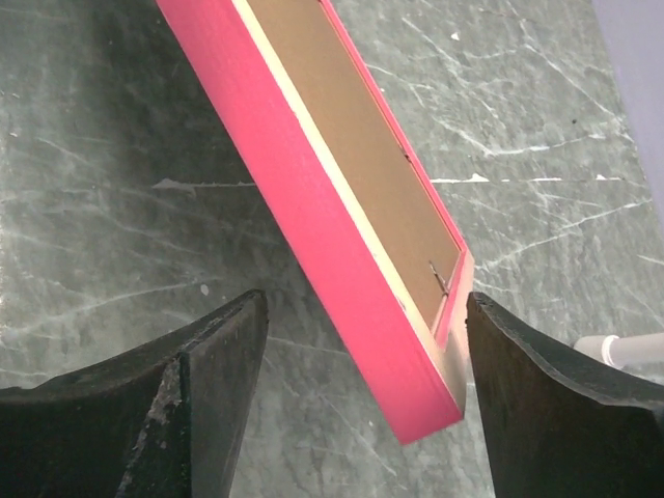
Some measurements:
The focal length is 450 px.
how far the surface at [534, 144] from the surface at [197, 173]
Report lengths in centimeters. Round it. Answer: 38 cm.
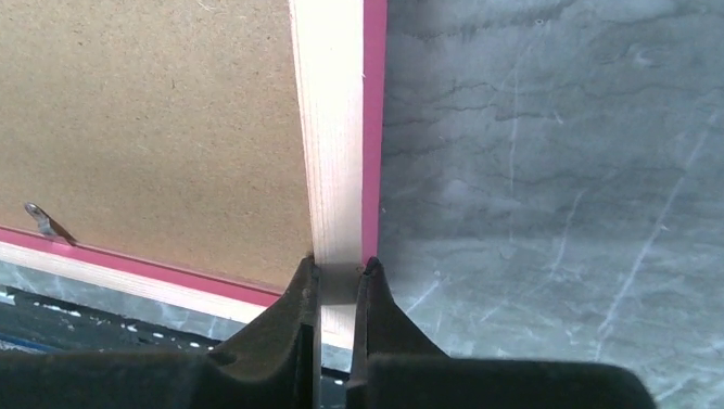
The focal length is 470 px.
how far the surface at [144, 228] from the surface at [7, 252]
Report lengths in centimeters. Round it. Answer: 10 cm.
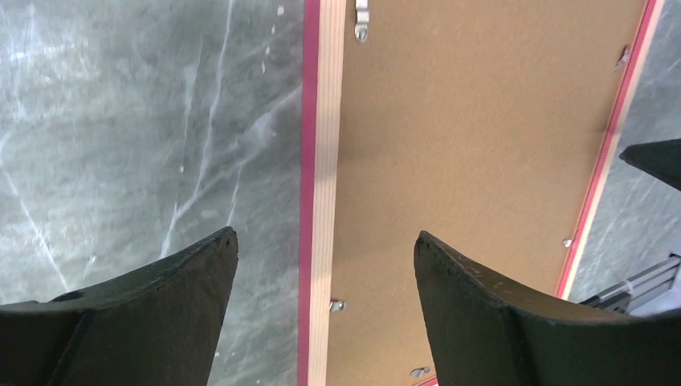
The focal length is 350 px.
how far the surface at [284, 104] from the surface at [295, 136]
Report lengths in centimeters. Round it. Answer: 2 cm.
